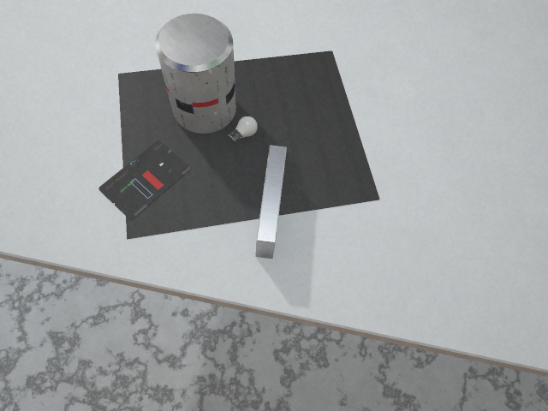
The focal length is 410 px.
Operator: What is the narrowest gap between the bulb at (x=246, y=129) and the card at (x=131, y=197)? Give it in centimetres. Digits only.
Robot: 5.4
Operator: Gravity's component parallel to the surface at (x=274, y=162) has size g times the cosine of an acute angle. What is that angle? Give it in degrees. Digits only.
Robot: 90
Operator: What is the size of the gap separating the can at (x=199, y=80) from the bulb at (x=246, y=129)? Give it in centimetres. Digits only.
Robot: 1.1
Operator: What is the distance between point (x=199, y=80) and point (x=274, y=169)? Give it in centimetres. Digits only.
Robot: 11.0
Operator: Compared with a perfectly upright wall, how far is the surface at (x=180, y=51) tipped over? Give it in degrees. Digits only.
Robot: 90
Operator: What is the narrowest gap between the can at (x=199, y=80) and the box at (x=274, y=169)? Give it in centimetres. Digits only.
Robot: 7.1
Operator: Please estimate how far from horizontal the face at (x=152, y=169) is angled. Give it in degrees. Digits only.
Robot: 0
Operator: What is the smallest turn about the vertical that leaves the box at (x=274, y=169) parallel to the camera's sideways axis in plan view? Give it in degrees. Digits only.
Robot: 84
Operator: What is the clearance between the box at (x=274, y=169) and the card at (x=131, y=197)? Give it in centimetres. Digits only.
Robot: 8.5
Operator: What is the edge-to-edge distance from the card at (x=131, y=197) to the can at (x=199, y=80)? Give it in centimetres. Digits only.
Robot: 2.9
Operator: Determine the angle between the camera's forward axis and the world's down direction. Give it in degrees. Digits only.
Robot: 24
